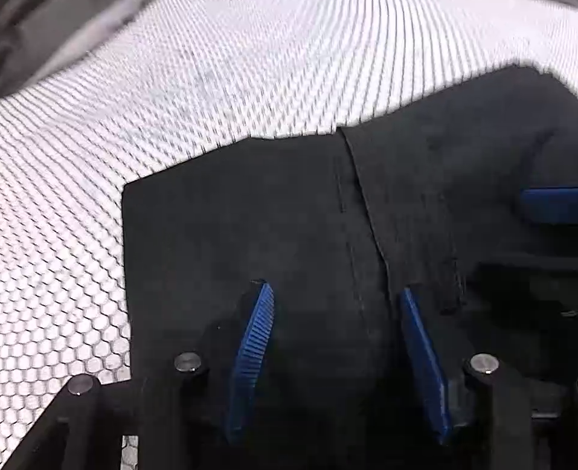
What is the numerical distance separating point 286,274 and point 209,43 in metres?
0.262

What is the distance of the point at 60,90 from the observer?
290mm

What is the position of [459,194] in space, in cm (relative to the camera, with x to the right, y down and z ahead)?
(8.1, -1.8, 16.4)

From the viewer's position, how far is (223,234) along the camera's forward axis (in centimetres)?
16.1

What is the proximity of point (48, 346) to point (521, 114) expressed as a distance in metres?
0.305

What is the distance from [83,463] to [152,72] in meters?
0.312

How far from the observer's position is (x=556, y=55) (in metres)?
0.279

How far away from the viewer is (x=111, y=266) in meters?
0.181

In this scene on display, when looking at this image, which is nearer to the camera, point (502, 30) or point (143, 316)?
point (143, 316)

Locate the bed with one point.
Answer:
[15, 251]

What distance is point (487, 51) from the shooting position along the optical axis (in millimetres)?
280

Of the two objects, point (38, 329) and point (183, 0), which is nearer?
point (38, 329)

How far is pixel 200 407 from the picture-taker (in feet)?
0.225

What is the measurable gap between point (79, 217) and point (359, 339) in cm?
17.6

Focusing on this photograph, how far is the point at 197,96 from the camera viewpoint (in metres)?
0.263

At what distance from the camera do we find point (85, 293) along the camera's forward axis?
17.1cm

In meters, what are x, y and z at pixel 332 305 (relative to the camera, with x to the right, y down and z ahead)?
(0.016, 0.026, 0.136)

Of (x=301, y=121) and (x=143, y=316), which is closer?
(x=143, y=316)

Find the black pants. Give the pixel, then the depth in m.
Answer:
[287, 228], 0.160 m
